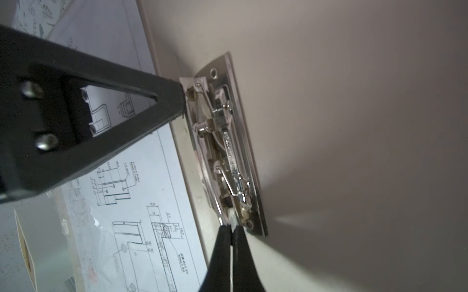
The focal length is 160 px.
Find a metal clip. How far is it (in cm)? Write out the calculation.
Position in the image: (215, 119)
Edge pixels: (196, 156), (249, 144)
Size in pixels = √((249 − 196)² + (156 − 144)²) = 54 px
True size ≈ 3.3 cm
Depth = focal length × true size ÷ size in pixels = 160 × 3.3 ÷ 54 = 9.8 cm
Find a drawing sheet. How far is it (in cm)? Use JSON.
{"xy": [132, 222], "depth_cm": 16.2}
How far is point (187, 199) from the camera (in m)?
0.122
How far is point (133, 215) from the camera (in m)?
0.159
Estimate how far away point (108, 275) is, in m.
0.208
